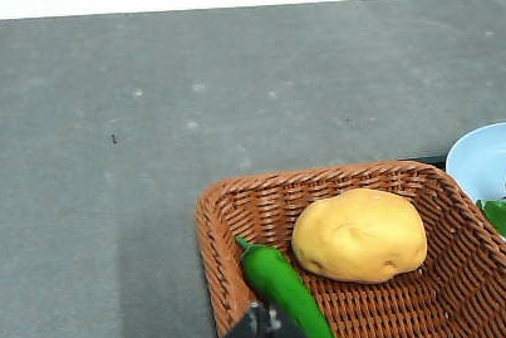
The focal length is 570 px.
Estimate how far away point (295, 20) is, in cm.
74.6
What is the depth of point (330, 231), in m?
0.371
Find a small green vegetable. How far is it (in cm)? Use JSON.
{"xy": [270, 274], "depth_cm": 37.3}
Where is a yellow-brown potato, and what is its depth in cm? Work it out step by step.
Pixel: (362, 234)
Edge pixels: (294, 229), (426, 241)
Apparent size = √((426 - 294)² + (241 - 229)²) = 133 px
Real size ≈ 8.8 cm
Depth = focal length · real size / apparent size = 570 · 8.8 / 133 = 37.7 cm
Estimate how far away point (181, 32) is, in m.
0.714
